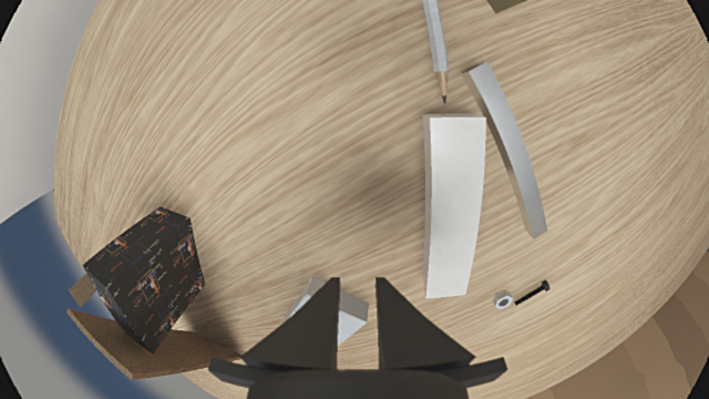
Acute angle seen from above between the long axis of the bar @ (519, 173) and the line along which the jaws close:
56 deg
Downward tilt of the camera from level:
65 deg
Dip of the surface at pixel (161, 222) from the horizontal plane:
90 deg
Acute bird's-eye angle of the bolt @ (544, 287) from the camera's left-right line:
37 deg
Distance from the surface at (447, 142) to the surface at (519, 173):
2.2 inches
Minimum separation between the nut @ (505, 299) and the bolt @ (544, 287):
0.3 inches
